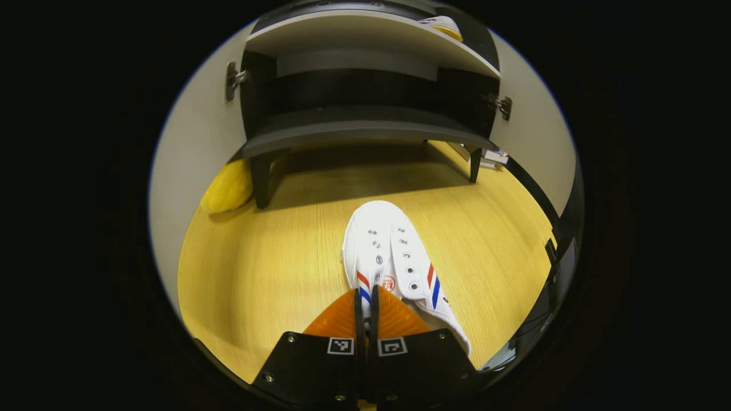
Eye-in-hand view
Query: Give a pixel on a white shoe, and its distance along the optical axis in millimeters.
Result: (388, 251), 165 mm
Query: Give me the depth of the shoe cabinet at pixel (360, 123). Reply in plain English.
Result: The depth of the shoe cabinet at pixel (360, 123) is 221 mm.
